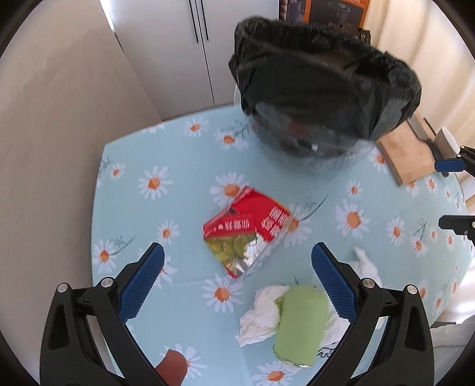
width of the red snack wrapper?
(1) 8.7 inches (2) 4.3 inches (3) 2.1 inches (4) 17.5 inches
2
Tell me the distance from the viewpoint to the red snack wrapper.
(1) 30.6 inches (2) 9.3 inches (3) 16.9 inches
2
